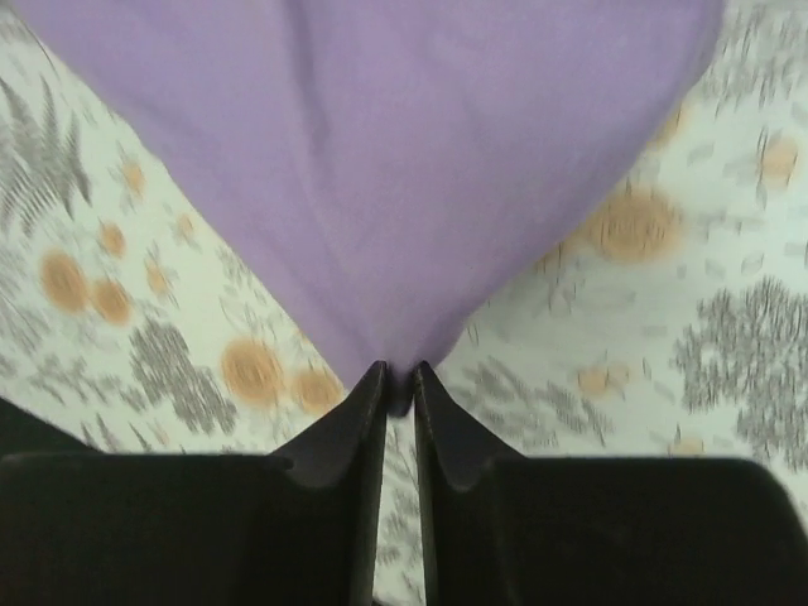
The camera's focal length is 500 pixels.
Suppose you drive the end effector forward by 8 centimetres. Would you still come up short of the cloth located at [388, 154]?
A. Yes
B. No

A. Yes

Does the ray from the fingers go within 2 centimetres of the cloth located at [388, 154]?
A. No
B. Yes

B. Yes

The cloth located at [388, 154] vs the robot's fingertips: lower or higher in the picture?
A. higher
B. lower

A. higher

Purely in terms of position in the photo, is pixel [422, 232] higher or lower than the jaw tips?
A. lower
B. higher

B. higher

